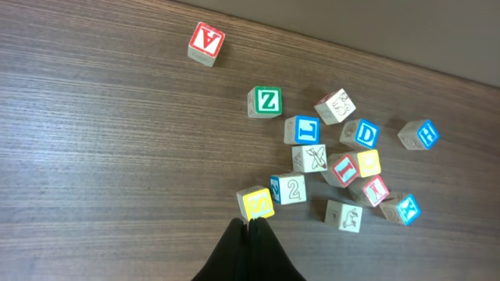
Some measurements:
<question>Which way, left or right, should the whitish animal cube at <419, 133> be dragged across the image to reach the blue-marked cube at <301, 125>?</question>
<answer>Left.</answer>
<question>Where the white animal cube at <333, 108> currently is, that's where the whitish animal cube at <419, 133> should go; what's the move in the camera's left/right, up/down and forward/back directions?</question>
<answer>12.1 cm to the left, then 2.9 cm up, then 3.1 cm back.</answer>
<question>Would the robot find the blue-marked cube at <301, 125> narrow enough for its fingers, which open to 6 cm? True or false?</question>
<answer>True.</answer>
